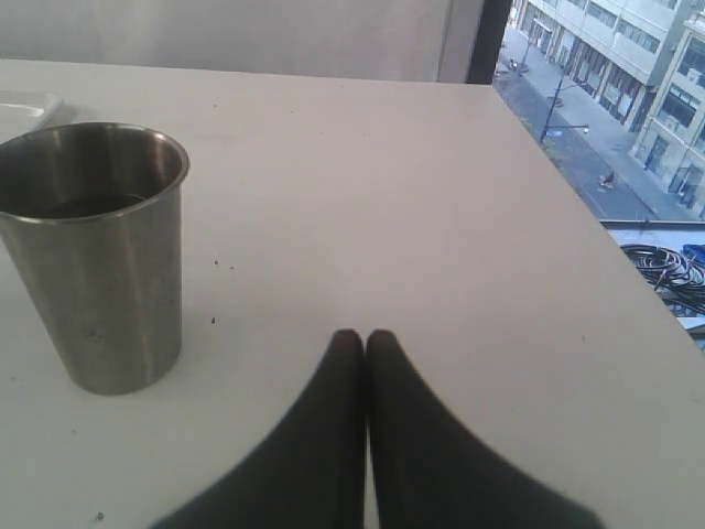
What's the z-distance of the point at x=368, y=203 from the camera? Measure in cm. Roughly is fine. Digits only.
48
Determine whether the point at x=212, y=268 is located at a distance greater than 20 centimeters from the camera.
yes
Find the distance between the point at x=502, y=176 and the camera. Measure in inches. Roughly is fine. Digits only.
21
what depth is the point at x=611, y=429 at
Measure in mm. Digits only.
307
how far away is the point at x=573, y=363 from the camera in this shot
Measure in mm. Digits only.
345
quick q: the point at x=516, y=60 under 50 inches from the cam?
no
